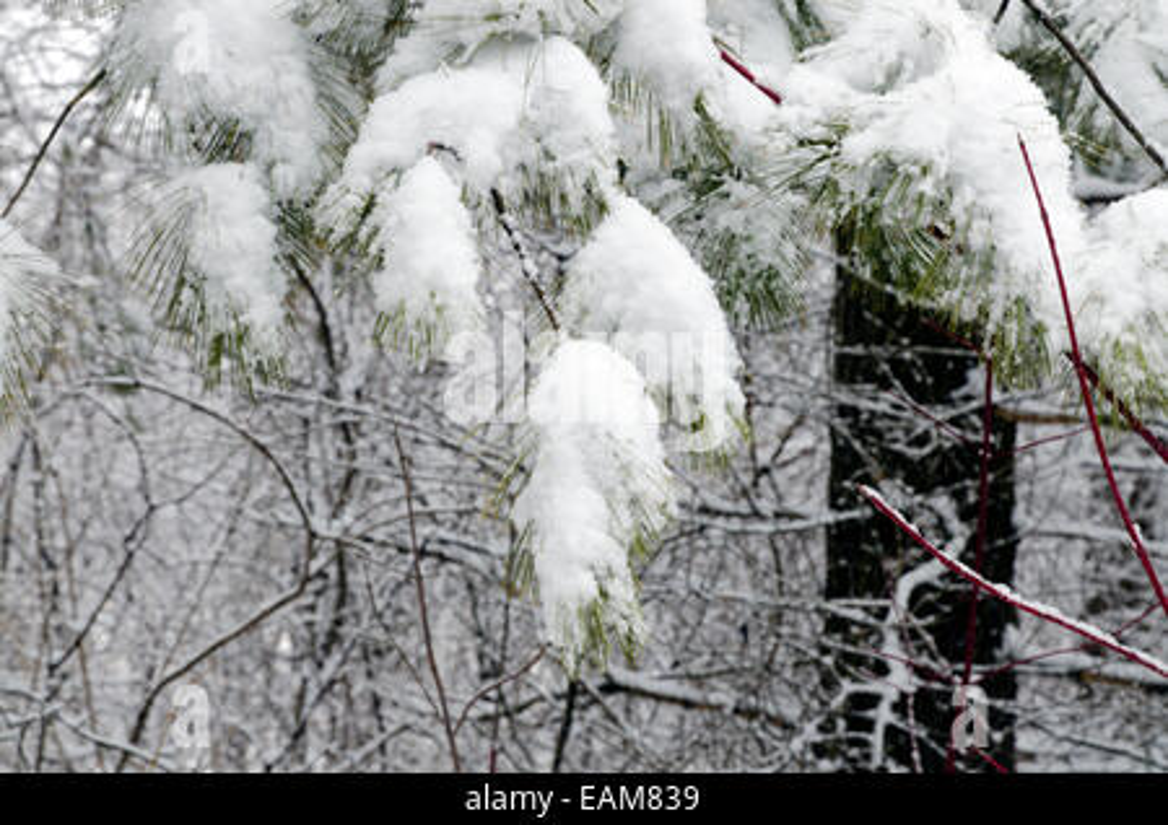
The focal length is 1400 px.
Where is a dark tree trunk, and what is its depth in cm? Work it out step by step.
Location: (886, 553)
Edges: (844, 247), (922, 766)
Size in pixels = √((922 - 844)² + (766 - 247)²) = 525 px
Physical size ≈ 102.5 cm
Distance from the camera = focal length × physical size / size in pixels = 1400 × 102.5 / 525 = 273.3 cm
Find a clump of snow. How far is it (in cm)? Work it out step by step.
Location: (590, 494)
Edges: (577, 662), (595, 343)
Size in pixels = √((595 - 577)² + (662 - 343)²) = 320 px
Physical size ≈ 22.5 cm
Distance from the camera = focal length × physical size / size in pixels = 1400 × 22.5 / 320 = 98.4 cm
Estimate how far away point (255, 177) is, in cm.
126.8
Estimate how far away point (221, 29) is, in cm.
122.8
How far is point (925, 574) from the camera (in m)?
2.567
